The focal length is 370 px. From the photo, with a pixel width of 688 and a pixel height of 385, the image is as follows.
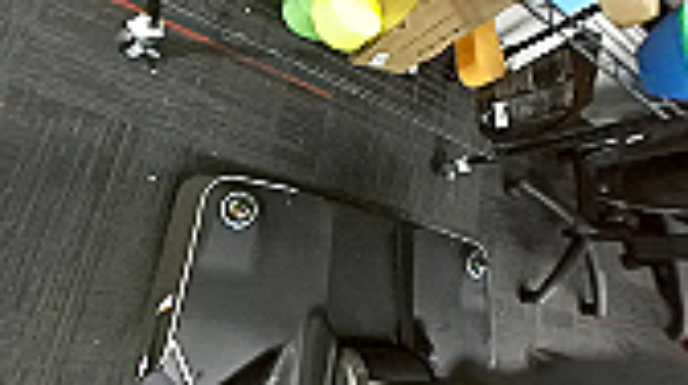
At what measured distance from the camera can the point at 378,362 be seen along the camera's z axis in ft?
1.81

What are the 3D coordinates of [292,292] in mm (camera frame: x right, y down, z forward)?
(-73, 142, 579)

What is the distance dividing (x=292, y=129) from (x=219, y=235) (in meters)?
0.47

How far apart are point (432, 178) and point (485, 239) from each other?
0.31 metres

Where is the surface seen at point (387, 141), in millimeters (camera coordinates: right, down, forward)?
(143, -183, 1096)

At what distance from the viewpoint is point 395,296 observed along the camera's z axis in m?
0.72

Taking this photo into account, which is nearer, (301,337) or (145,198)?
(301,337)

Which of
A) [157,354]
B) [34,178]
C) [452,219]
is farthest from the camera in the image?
[452,219]

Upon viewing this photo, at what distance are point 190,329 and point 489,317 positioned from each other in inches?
24.52

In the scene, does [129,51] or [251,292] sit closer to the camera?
[251,292]

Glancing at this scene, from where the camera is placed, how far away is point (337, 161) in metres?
1.00

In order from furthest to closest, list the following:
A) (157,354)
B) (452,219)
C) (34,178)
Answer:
1. (452,219)
2. (34,178)
3. (157,354)

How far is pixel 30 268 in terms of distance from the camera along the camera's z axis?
0.64 metres

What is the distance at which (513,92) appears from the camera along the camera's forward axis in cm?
91.2

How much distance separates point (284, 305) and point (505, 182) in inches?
42.46

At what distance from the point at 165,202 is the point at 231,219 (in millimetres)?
293

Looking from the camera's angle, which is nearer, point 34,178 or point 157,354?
point 157,354

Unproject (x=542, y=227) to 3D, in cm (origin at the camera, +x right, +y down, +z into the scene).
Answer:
(79.7, 9.7, 143.5)

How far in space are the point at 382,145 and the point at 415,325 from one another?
56.1 centimetres

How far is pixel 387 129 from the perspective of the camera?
1.10 metres

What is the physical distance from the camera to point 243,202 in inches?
22.21

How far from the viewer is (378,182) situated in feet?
3.49

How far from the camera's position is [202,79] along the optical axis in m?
0.83
